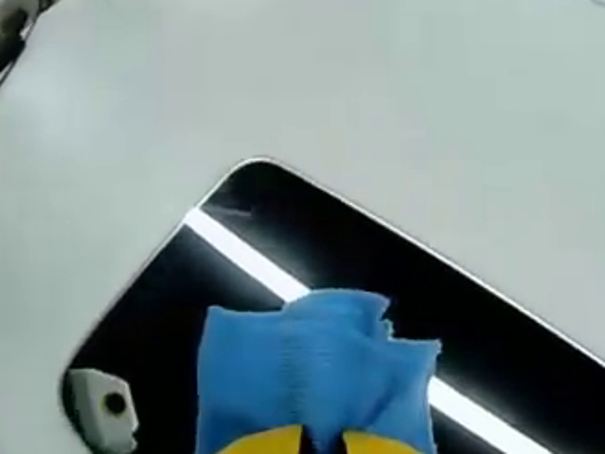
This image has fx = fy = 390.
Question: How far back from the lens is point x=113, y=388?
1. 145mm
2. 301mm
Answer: 1. 145mm

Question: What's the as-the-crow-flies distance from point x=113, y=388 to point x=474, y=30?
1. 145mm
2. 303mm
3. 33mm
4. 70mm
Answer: 2. 303mm

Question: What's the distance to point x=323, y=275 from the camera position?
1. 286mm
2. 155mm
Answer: 2. 155mm

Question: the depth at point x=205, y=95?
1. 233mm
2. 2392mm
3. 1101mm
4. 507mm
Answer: 1. 233mm

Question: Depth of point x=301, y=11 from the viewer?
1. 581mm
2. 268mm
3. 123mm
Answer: 2. 268mm

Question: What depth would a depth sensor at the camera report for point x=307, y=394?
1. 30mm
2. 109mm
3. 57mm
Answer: 2. 109mm

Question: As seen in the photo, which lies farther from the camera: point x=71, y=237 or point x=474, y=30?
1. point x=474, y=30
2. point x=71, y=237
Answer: 1. point x=474, y=30

